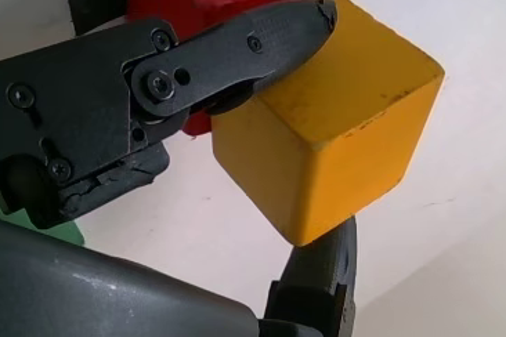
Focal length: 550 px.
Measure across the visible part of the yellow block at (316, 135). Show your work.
Physical span ~ 6.0 cm
Edges: (258, 206), (400, 36)
Span in pixels = sqrt((400 - 258)**2 + (206 - 36)**2) = 222 px
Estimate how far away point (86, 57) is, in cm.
8.8
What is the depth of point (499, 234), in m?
1.000
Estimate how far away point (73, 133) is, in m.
0.087
